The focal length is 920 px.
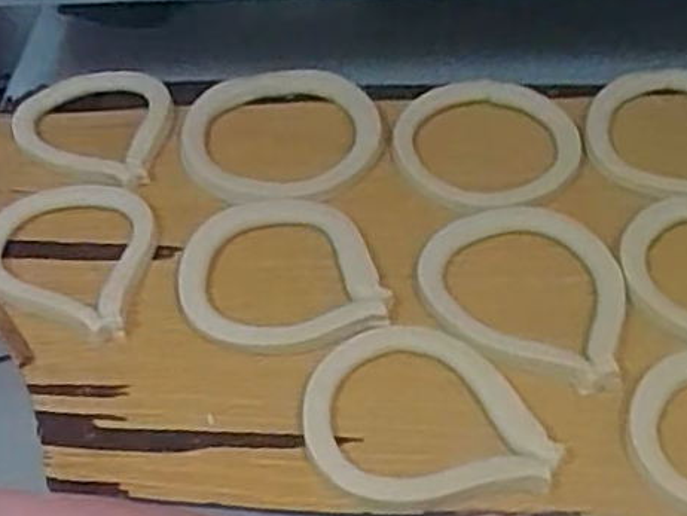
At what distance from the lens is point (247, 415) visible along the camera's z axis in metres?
0.655

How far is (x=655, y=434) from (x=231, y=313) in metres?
0.327

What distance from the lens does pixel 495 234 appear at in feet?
2.488

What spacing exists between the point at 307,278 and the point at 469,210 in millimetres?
159

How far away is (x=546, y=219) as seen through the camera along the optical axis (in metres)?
0.758

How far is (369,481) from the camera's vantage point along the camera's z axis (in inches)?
24.06

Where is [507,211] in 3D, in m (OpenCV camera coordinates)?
(0.136, -0.038, 0.766)

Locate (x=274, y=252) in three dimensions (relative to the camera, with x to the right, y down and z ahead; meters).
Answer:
(-0.058, -0.005, 0.768)

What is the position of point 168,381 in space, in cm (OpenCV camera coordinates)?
(-13.0, 9.2, 67.8)

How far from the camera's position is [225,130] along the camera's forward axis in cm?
86.7

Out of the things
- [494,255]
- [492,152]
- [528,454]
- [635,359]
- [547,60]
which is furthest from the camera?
[547,60]

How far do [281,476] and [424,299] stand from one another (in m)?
0.178

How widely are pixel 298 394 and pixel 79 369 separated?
0.170 metres

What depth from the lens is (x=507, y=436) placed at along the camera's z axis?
2.047ft

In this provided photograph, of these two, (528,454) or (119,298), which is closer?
(528,454)

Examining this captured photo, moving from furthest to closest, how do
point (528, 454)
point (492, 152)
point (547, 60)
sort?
point (547, 60), point (492, 152), point (528, 454)

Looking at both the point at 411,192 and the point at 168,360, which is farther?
the point at 411,192

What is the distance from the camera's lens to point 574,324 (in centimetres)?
69.4

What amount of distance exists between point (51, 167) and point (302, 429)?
0.391 metres

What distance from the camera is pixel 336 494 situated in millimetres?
607

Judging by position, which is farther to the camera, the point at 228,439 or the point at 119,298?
the point at 119,298

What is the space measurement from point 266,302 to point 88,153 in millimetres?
298

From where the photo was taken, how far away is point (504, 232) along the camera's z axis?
0.758 meters
